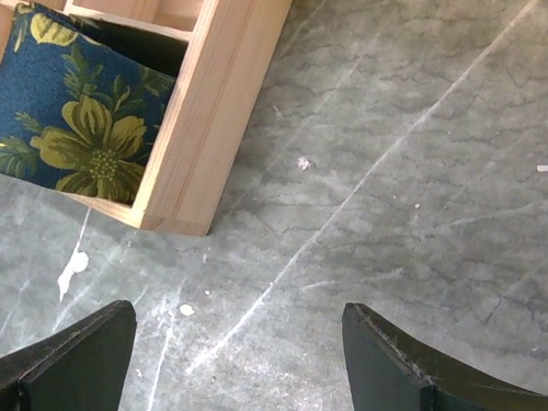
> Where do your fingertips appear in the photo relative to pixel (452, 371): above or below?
above
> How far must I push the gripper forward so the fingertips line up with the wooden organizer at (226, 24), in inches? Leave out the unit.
4.5
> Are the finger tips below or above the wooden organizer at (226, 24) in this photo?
below
